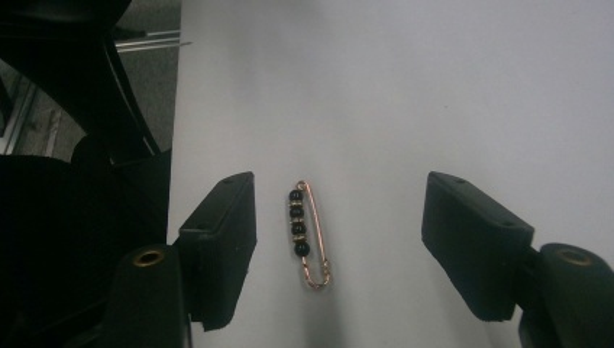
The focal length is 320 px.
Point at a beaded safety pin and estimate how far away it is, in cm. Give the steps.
Position in the image: (297, 212)
Opposite edges: (295, 188), (319, 288)
Apparent size = √((319 − 295)² + (288 − 188)²) = 103 px
True size ≈ 5.2 cm
Depth = focal length × true size / apparent size = 320 × 5.2 / 103 = 16.2 cm
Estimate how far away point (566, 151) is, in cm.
17.9
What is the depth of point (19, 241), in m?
0.193
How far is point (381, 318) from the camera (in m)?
0.144
